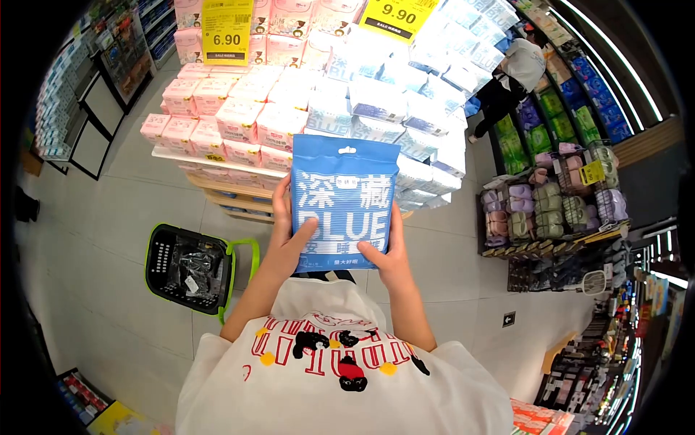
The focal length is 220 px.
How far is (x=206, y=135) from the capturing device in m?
0.430

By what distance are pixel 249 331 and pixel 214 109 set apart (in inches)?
20.36

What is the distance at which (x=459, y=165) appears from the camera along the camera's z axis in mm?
594

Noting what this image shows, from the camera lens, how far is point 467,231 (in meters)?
1.960

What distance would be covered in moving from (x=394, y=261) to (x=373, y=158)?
6.01 inches

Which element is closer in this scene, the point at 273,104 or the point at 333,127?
the point at 273,104

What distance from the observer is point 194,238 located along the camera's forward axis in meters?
0.907

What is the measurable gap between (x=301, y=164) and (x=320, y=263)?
0.140 meters

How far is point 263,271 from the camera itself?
0.975 ft

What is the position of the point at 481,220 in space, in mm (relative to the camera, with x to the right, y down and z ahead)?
(1234, 16, 1951)

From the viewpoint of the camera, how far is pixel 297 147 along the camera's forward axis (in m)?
0.277

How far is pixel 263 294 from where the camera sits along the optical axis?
29.8 centimetres

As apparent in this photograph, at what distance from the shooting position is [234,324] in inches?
12.23

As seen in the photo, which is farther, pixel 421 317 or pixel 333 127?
pixel 333 127

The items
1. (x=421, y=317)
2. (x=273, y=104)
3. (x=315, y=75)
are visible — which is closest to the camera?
(x=421, y=317)

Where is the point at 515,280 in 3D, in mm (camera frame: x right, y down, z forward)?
(1652, 638, 1805)

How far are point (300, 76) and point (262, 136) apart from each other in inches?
7.63

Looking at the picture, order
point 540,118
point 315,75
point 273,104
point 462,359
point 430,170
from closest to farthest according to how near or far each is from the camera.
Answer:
point 462,359 → point 273,104 → point 315,75 → point 430,170 → point 540,118

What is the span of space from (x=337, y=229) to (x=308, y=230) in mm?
38

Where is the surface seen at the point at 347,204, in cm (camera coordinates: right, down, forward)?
(-1.1, -1.9, 29.0)

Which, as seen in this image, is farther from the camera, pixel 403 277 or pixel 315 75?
pixel 315 75

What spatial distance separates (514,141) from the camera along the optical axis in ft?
6.609

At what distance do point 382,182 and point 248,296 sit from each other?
0.264 m
